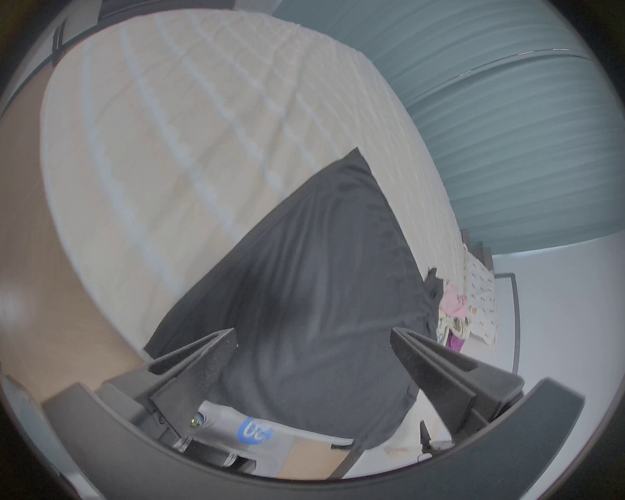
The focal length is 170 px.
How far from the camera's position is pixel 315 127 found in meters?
0.248

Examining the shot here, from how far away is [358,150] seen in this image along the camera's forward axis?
12.19 inches

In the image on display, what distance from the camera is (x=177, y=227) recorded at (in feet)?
0.418

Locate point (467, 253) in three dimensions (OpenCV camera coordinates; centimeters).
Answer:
(128.9, 2.7, 108.4)

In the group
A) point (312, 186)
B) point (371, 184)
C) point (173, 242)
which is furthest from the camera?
point (371, 184)

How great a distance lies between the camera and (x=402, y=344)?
0.241 feet

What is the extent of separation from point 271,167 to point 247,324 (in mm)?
179

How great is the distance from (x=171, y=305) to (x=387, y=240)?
0.346 m

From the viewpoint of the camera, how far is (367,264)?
271mm

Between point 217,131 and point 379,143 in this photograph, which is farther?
point 379,143

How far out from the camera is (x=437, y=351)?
56 mm

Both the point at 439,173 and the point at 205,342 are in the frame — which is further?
the point at 439,173

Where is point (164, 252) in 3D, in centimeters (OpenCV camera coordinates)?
(-12.8, 0.2, 11.9)

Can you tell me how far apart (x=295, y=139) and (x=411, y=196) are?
1.324 feet

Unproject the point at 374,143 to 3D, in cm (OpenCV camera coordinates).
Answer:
(15.8, -26.7, 36.7)

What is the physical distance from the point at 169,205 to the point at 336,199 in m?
0.210

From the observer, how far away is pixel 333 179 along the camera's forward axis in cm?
24.9

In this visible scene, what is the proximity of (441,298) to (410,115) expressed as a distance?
136.7 cm

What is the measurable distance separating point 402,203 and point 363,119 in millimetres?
244

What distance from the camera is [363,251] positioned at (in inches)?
10.59

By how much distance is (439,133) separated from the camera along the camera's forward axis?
95.4cm

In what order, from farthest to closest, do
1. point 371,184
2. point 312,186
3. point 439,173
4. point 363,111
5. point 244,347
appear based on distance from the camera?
point 439,173, point 363,111, point 371,184, point 312,186, point 244,347

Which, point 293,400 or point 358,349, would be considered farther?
point 358,349
